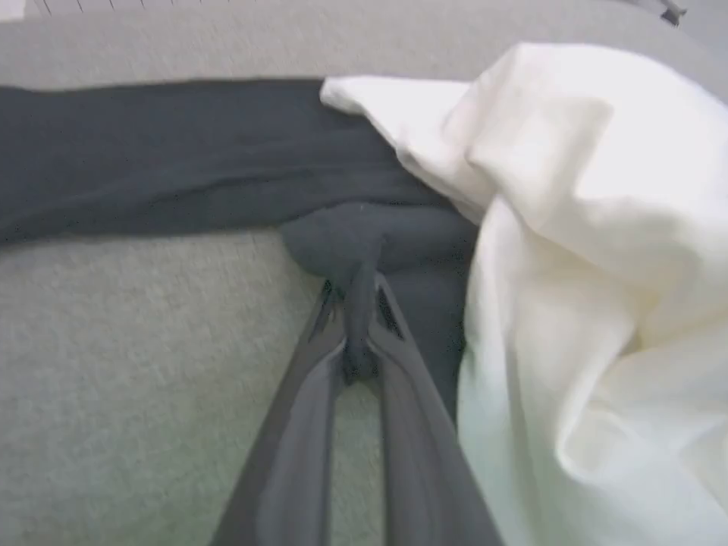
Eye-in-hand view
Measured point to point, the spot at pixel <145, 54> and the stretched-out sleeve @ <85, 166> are 8.1 cm apart.
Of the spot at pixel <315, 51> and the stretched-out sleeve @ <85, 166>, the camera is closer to the stretched-out sleeve @ <85, 166>.
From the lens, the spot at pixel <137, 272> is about 13.5 cm away.
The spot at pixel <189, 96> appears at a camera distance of 17.8 cm.
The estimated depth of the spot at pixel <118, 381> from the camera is 11.9 cm.
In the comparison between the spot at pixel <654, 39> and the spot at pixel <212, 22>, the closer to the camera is the spot at pixel <212, 22>.
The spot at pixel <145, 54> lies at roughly 18.6 cm from the camera.
